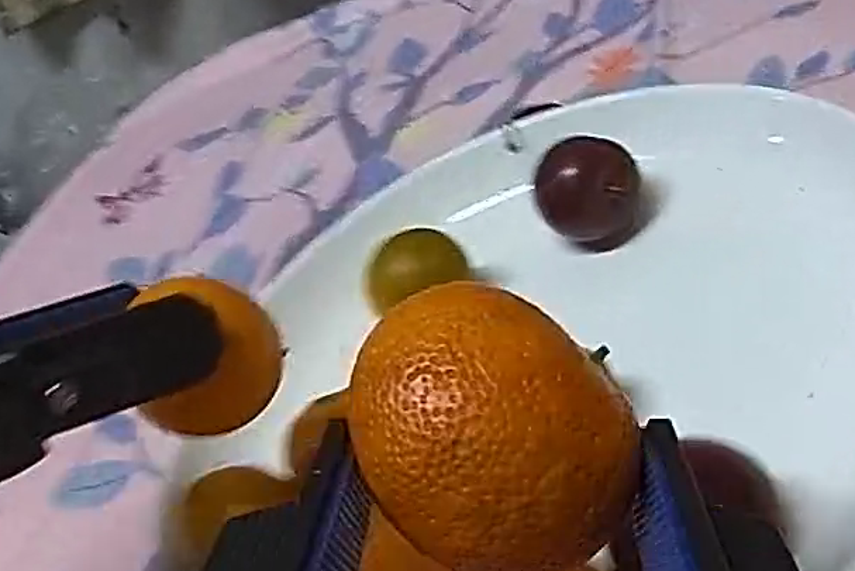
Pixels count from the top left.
If this photo were rotated 90 degrees clockwise, would the small fruit located at (234, 394) be above or below the dark wrinkled fruit located at (586, 176)? -> above
If the image were mirrored left-to-right, which side would the dark wrinkled fruit located at (586, 176) be on relative to the small fruit located at (234, 394), right or left? -> left
Does the dark wrinkled fruit located at (586, 176) miss out on being the more distant of it and the small fruit located at (234, 394) from the lens? -> no
